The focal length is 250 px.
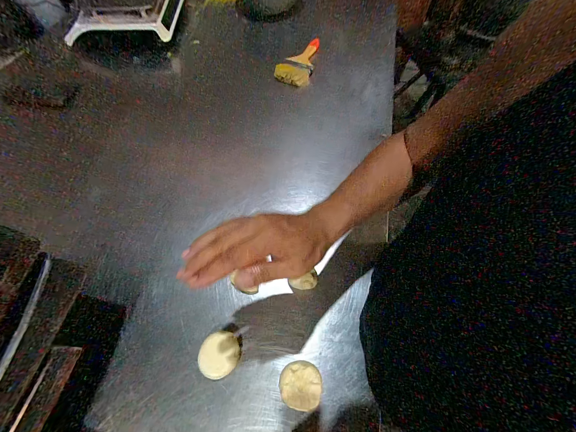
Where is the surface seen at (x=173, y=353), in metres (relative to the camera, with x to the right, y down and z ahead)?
(-0.197, 0.237, 0.430)

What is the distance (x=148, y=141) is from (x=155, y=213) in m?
0.280

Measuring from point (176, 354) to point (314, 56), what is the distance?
33.23 inches

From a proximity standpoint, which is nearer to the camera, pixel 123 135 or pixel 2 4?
pixel 123 135

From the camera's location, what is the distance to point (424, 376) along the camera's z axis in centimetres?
38.0

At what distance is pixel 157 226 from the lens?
97.7 cm

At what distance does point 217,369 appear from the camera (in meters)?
0.389

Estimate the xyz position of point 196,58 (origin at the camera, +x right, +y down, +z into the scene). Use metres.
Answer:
(-0.309, -0.531, 0.843)

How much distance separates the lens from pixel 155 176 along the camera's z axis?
3.217 ft

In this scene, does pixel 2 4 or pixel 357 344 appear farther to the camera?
pixel 2 4

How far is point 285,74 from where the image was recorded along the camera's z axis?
0.715 meters

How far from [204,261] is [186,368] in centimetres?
29.8

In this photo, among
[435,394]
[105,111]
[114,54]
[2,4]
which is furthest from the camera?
[2,4]

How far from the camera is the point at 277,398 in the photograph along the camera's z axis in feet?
1.257

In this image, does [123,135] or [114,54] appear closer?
[114,54]

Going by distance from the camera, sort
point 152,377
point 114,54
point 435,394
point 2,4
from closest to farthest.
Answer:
point 435,394 → point 152,377 → point 114,54 → point 2,4

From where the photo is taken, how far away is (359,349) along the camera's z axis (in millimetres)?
414

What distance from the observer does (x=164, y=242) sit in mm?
981

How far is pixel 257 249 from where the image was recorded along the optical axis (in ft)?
0.743

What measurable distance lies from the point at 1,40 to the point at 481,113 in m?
2.309

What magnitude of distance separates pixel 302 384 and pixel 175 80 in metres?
0.999

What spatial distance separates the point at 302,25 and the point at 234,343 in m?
0.879

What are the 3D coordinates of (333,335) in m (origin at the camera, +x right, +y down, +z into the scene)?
(0.077, 0.203, 0.424)
